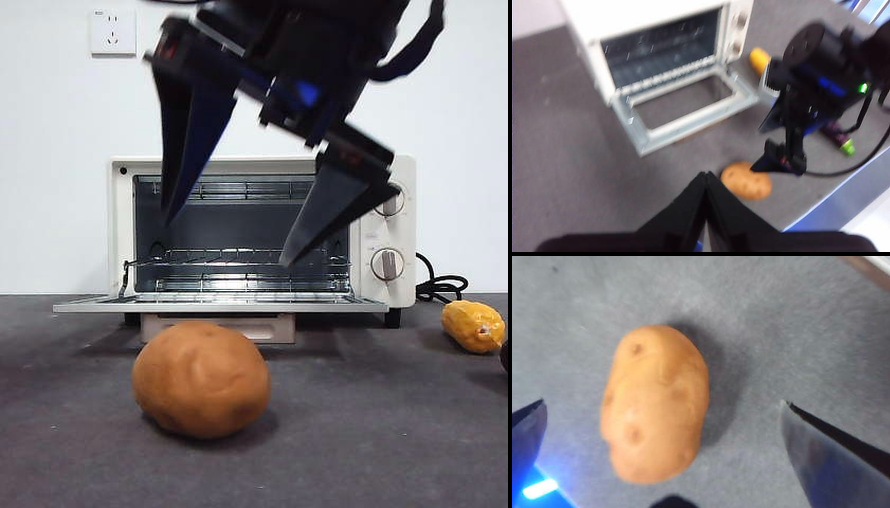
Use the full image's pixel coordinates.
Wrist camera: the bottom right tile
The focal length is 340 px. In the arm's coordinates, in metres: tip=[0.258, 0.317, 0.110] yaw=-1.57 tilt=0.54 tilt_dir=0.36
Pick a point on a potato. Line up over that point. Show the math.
Potato: at (654, 403)
Going straight down, the gripper lands at: (687, 403)
Gap right in the picture ~ -0.017 m
Gap up in the picture ~ 0.000 m
Picture right, in the arm's axes = (cos(yaw), sin(yaw)) = (cos(-1.57), sin(-1.57)) = (0.001, -1.000)
Picture up, in the arm's axes = (-sin(yaw), cos(yaw)) = (1.000, 0.001)
Move = gap right * picture right + gap up * picture up = -0.017 * (0.001, -1.000) + 0.000 * (1.000, 0.001) = (0.000, 0.017) m
New position = tip + move = (0.258, 0.317) + (0.000, 0.017) = (0.258, 0.334) m
Distance to move = sqrt(0.000**2 + 0.017**2) = 0.017 m
Lined up before the move (within 0.02 m)? 0.017 < 0.02, so yes
